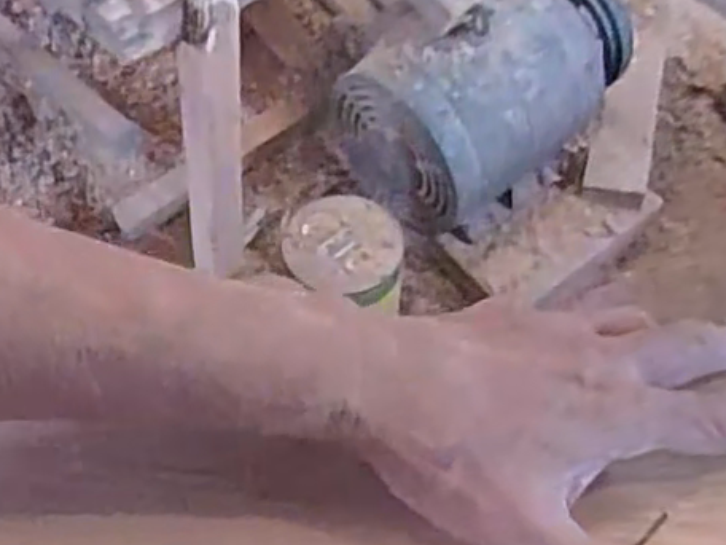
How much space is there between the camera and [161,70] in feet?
5.42

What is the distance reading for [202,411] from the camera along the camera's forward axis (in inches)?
13.14

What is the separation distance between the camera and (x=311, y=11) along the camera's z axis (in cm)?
157.2

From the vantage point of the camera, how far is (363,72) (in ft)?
4.43

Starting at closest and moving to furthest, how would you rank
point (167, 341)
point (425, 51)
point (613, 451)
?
point (167, 341) < point (613, 451) < point (425, 51)

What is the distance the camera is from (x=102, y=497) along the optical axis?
0.37 meters

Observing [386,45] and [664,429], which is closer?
[664,429]

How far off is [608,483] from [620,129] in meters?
1.21

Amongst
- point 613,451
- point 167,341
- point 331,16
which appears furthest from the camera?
point 331,16

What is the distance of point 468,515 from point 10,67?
58.58 inches

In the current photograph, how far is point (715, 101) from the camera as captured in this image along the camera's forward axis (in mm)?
1652

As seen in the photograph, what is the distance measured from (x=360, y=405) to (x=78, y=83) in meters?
1.43

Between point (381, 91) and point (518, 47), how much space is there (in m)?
0.18

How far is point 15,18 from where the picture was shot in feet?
5.28

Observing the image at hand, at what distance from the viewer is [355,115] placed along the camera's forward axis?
1377 millimetres

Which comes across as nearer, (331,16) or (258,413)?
(258,413)

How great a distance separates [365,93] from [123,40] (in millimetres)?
452

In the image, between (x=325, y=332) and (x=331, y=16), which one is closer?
(x=325, y=332)

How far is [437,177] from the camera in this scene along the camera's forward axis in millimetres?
1362

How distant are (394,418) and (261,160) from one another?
1252 mm

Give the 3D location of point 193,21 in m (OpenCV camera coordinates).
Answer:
(-0.161, -0.236, 0.954)

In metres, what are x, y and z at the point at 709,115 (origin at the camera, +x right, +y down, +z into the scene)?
(0.533, -0.240, 1.654)

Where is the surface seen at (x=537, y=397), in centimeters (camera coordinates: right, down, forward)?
(5.9, 4.3, 34.7)
